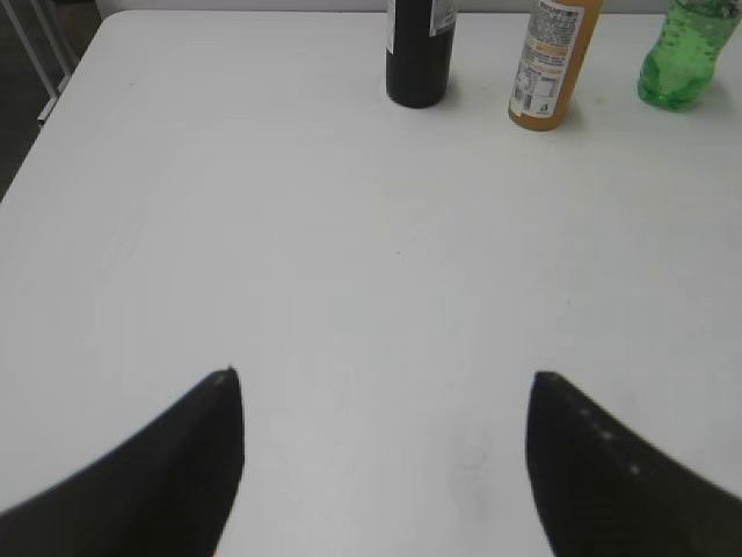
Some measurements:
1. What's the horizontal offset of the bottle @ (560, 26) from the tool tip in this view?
right 0.141 m
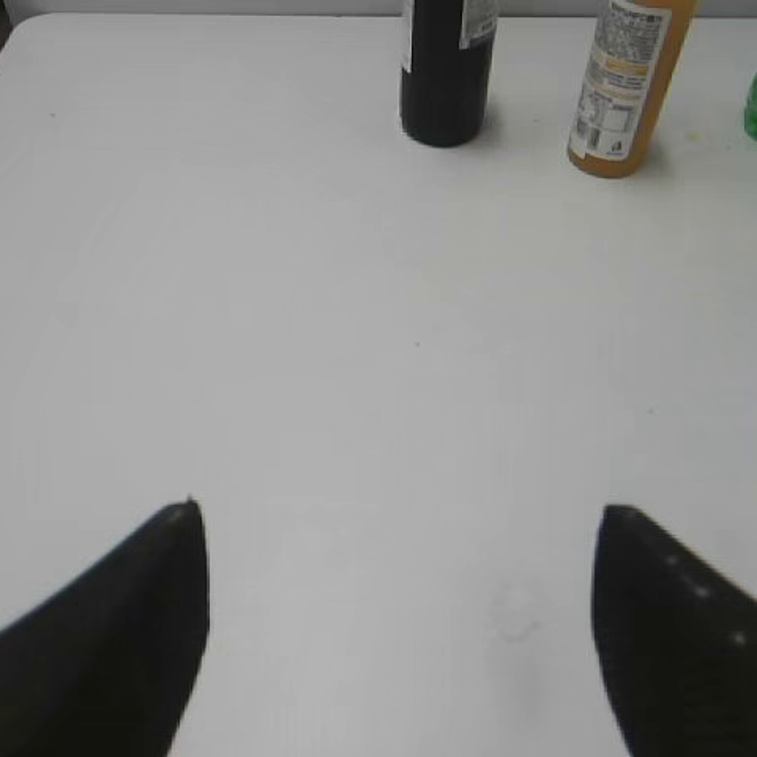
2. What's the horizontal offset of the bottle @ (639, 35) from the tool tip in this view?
right 0.141 m
